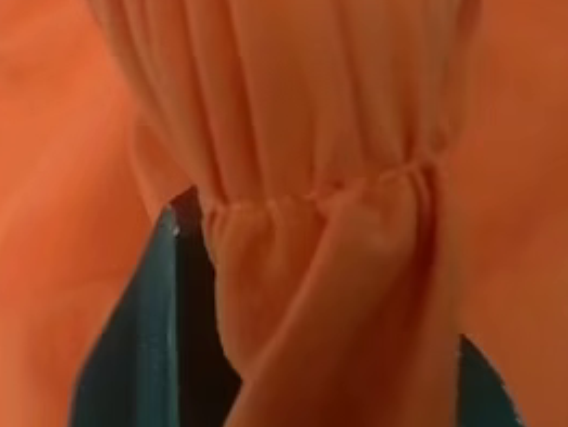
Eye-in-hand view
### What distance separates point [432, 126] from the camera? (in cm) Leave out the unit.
6.4

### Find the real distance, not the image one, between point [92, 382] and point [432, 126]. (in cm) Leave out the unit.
3.2

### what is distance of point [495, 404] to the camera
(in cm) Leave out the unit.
7.0

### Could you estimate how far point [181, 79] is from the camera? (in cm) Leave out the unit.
6.2

